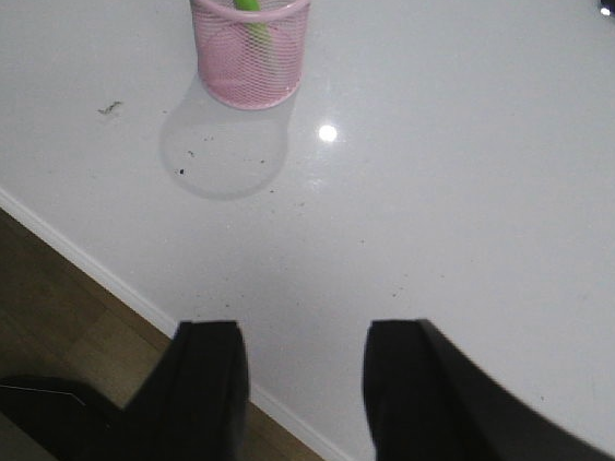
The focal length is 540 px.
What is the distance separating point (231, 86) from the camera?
382 millimetres

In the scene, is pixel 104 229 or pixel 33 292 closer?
pixel 104 229

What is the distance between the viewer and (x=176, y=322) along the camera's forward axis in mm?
340

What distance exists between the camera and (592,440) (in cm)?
33.9

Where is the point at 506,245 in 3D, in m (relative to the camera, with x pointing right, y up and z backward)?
(0.139, -0.010, -0.383)

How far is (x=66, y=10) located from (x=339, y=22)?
21.9cm

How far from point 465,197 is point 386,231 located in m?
0.067

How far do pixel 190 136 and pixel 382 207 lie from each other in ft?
0.489

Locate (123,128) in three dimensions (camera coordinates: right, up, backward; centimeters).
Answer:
(-13.4, 7.4, -38.8)

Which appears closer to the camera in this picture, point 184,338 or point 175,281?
point 184,338

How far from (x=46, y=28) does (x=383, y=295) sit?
32.8 cm

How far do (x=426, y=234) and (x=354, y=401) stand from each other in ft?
0.408

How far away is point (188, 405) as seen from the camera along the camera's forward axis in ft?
0.282

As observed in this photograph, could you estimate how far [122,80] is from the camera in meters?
0.403

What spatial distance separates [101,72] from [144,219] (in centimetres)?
12.7

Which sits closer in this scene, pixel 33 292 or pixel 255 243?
pixel 255 243

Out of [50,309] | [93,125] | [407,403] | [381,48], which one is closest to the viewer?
[407,403]

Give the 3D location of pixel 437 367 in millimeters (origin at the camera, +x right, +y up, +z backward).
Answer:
(23, -24, -95)

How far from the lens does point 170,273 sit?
351mm

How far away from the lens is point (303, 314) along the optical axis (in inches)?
13.78

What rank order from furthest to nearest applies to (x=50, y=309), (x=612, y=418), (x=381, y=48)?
(x=50, y=309), (x=381, y=48), (x=612, y=418)

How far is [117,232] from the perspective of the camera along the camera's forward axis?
35.8 centimetres

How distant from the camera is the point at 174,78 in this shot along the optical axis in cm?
40.8
